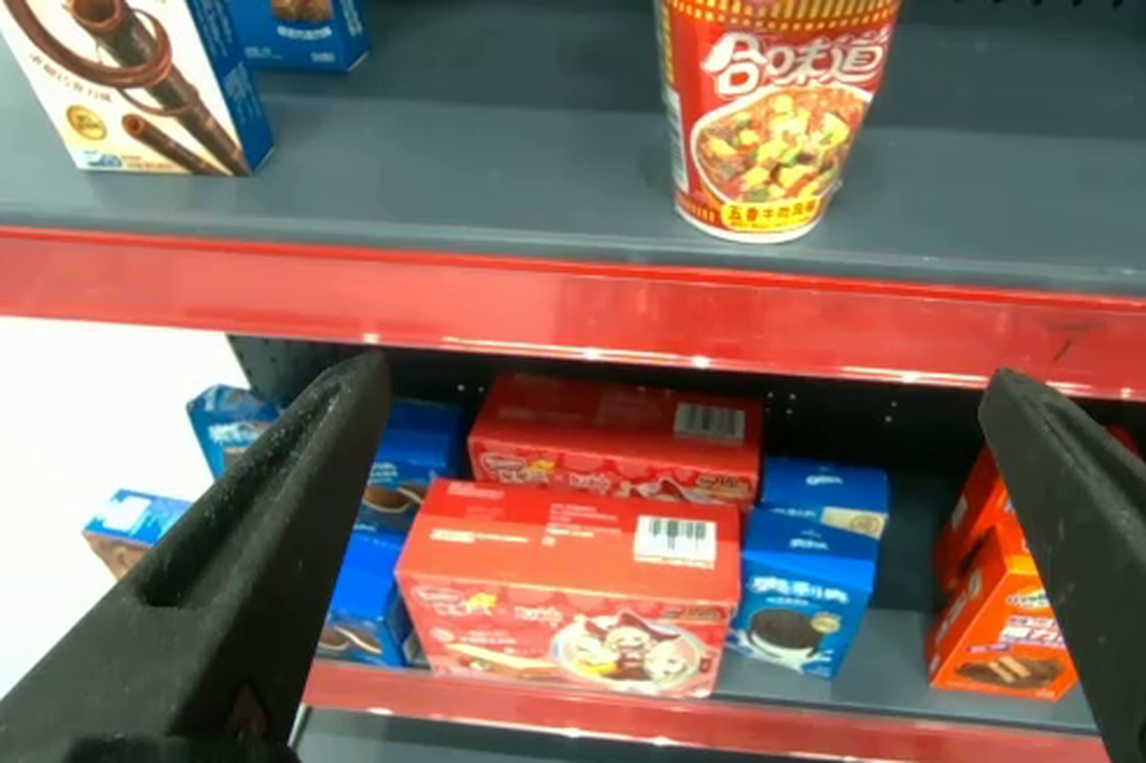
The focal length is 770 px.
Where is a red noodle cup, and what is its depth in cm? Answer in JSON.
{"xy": [773, 61], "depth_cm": 27.1}
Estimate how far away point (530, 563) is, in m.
0.525
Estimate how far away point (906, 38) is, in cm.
46.6
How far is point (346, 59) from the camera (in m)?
0.446
